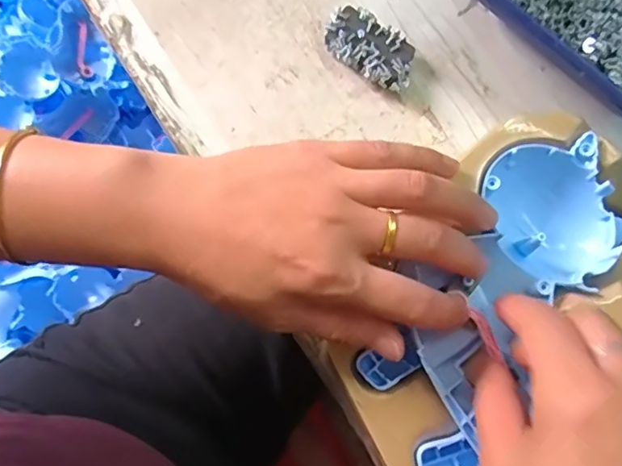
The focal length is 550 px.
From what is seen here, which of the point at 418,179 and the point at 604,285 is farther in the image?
the point at 604,285

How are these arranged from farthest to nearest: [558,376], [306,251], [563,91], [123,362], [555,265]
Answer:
[123,362] → [563,91] → [555,265] → [306,251] → [558,376]

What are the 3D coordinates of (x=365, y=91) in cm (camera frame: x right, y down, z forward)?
(3.3, -8.5, 32.8)

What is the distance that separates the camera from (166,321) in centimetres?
41.5

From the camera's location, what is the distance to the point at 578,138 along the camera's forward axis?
0.872ft

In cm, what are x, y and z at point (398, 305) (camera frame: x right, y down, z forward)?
(3.6, 3.0, 22.7)

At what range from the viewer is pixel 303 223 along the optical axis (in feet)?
0.740

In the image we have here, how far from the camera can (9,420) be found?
1.140ft

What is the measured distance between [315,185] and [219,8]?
0.169 m

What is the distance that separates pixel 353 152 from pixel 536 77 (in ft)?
0.515

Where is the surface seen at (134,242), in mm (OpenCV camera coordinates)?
(-74, 4, 236)

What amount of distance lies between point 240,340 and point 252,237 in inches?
7.43

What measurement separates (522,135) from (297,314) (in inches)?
5.46

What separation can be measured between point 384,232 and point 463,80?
150 millimetres

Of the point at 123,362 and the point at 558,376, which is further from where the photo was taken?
the point at 123,362

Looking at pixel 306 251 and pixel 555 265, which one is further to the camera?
pixel 555 265

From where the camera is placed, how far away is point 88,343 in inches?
16.57

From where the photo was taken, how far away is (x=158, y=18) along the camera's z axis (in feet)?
1.111

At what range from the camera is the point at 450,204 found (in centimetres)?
23.5

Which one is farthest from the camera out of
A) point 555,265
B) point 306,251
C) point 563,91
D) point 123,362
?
point 123,362

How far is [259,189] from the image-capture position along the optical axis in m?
0.235

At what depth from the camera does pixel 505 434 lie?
0.210 metres

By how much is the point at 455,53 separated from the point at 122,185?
8.36 inches
